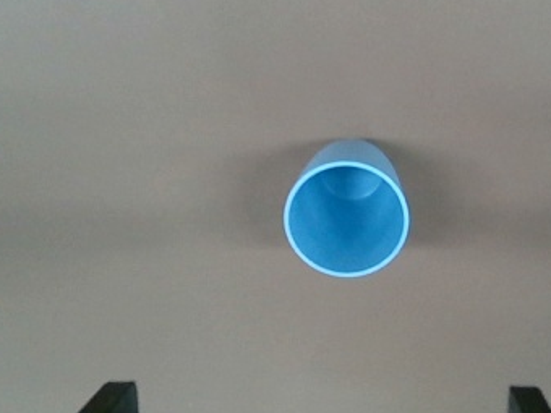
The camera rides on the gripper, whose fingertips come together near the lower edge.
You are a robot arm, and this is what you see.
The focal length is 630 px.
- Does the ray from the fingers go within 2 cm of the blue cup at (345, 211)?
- Yes
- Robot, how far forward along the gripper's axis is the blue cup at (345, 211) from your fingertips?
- 319 mm
